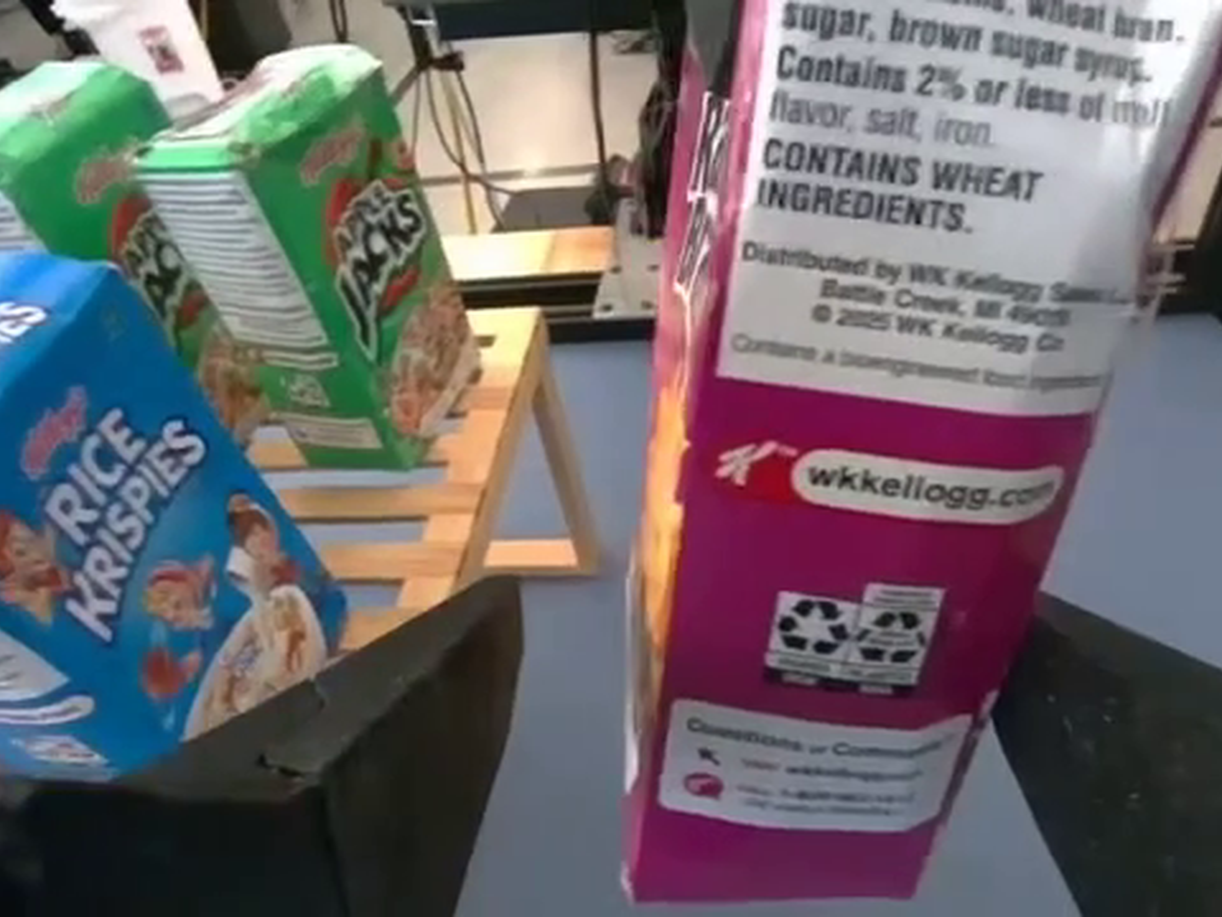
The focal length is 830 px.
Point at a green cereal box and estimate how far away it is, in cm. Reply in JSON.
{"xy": [278, 177], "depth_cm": 22.1}
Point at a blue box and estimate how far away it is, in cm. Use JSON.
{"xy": [98, 599], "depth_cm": 15.8}
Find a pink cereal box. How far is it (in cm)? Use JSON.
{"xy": [930, 156], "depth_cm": 6.5}
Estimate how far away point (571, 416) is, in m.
0.57
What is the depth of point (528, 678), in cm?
42.4
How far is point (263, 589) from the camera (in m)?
0.21
